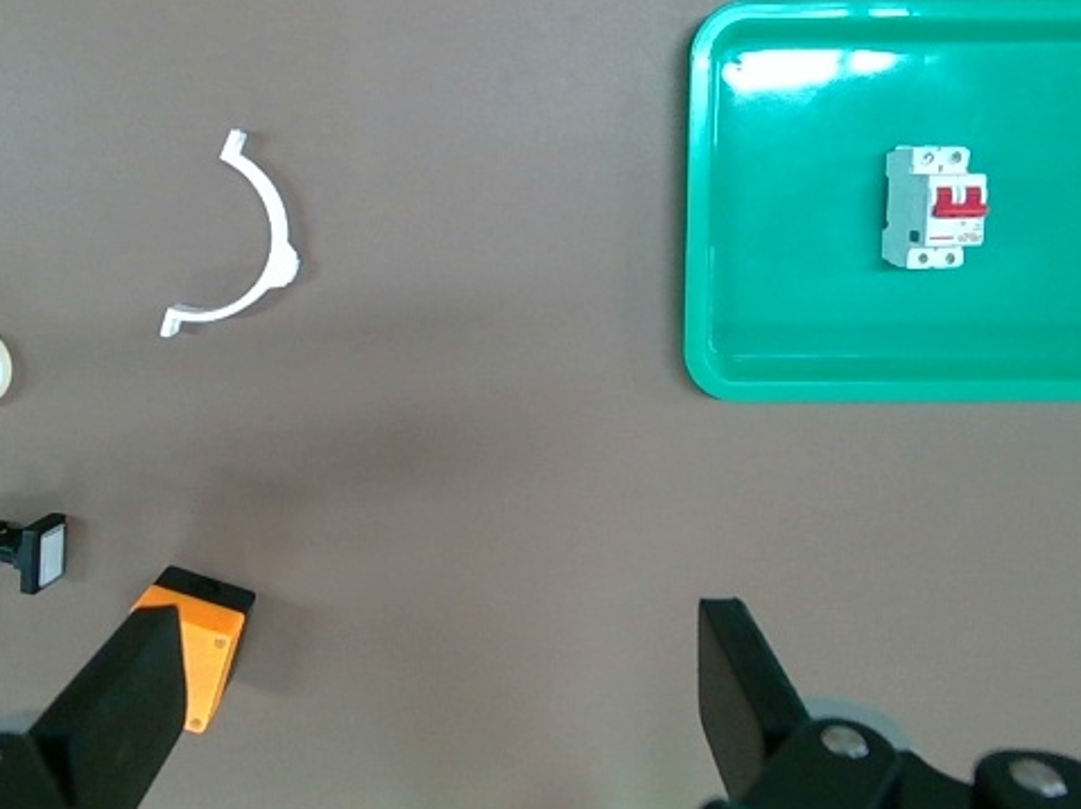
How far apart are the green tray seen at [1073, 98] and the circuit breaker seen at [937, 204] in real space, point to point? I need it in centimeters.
Just about 15.1 centimeters.
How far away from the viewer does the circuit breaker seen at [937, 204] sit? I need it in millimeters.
Estimated at 531 millimeters.
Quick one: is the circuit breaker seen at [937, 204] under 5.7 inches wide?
Yes.
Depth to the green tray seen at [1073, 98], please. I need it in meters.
Estimated at 0.583 meters.
